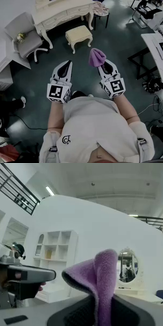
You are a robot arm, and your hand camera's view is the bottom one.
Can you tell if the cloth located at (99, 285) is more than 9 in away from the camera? No
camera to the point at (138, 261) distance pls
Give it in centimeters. From the lens, the point at (138, 261) is about 117.9 cm away.
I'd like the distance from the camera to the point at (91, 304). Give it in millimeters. The distance from the camera to the point at (91, 304) is 82 mm.
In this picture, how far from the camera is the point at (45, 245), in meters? Measured from the camera, the point at (45, 245) is 1.890 m away.
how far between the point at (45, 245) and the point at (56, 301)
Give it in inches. Measured in 3D, the distance from the point at (45, 245) to the point at (56, 301) is 47.8 in.
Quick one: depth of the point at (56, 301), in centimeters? Relative to the camera, the point at (56, 301) sits at a depth of 110.8 cm.
